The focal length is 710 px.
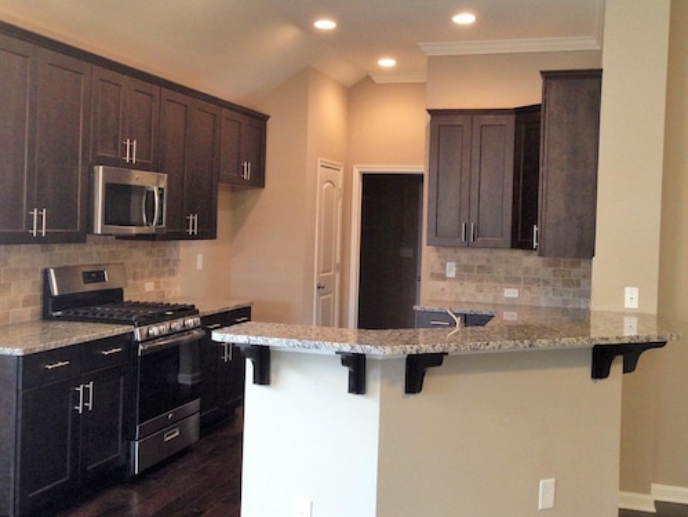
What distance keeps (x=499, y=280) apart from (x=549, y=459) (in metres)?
2.78

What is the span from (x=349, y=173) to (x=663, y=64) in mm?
3942

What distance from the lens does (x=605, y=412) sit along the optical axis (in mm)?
3229

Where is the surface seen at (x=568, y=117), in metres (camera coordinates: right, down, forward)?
(1.36, -0.85, 4.24)

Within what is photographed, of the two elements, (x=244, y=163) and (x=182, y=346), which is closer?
(x=182, y=346)

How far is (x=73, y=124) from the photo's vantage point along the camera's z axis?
3.96 m

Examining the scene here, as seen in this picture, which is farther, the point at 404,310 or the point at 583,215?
the point at 404,310

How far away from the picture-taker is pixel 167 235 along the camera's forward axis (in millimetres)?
4991

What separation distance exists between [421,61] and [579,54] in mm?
1444

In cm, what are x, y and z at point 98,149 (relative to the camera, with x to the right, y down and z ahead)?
(-144, -64, 416)

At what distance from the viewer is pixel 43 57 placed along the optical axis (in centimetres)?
372

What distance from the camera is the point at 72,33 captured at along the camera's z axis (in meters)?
4.18

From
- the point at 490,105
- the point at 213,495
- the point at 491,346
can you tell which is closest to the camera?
the point at 491,346

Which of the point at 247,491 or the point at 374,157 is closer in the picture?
the point at 247,491

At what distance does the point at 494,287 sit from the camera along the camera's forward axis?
5801 mm

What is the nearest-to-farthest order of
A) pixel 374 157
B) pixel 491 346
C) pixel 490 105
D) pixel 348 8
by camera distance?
pixel 491 346 < pixel 348 8 < pixel 490 105 < pixel 374 157

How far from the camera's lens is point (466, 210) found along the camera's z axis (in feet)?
18.4

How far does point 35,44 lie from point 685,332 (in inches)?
151

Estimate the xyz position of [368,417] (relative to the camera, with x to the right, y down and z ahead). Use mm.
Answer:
(96, 609, 2747)

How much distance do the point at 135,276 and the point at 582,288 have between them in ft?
11.1

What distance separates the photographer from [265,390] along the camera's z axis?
2872mm

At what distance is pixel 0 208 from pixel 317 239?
3.44m

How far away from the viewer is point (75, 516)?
366 cm
